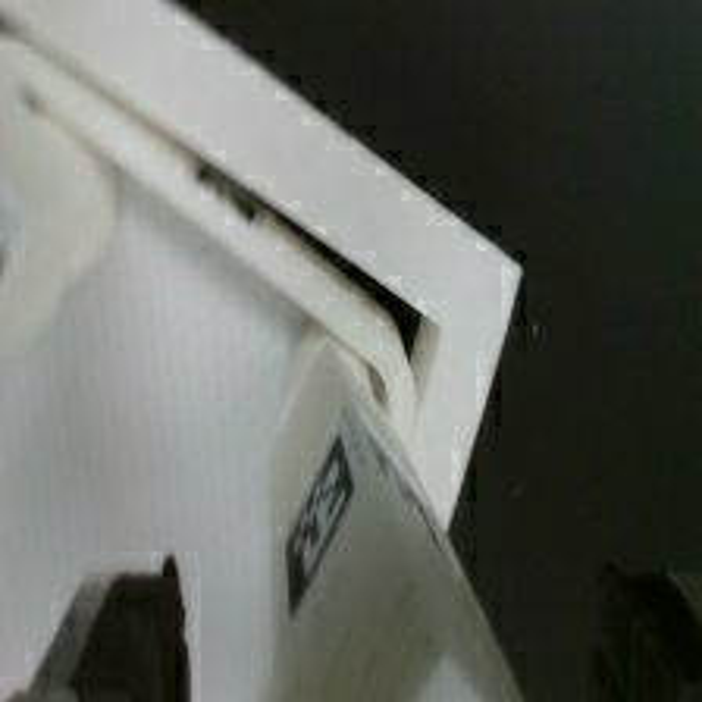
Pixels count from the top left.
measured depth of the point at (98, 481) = 19 cm.
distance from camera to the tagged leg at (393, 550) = 8 cm.
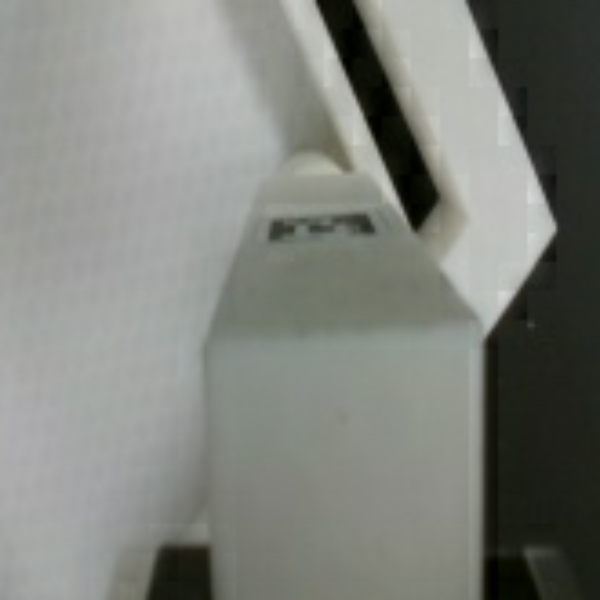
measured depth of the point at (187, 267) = 20 cm.
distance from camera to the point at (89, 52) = 19 cm.
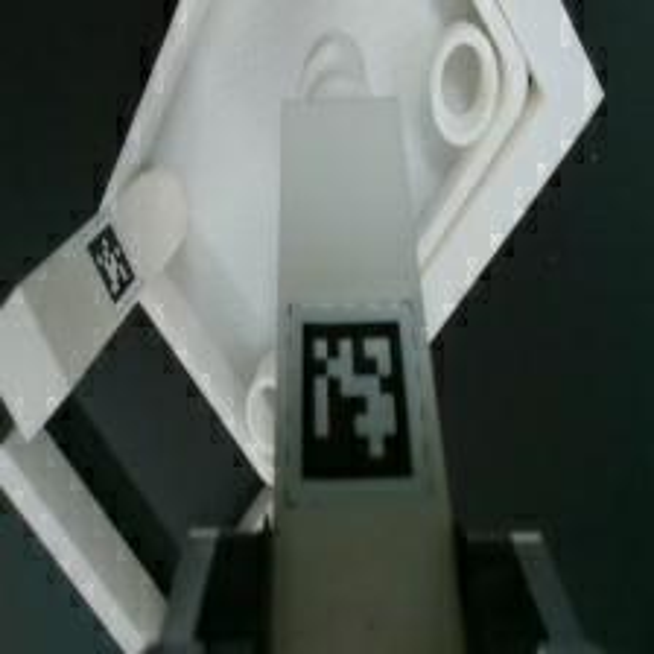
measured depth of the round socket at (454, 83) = 26 cm.
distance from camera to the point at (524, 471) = 32 cm.
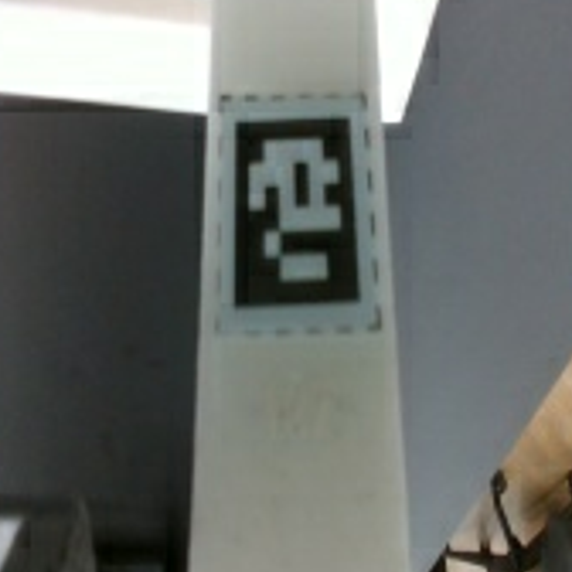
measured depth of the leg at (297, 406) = 9 cm.
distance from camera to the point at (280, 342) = 9 cm.
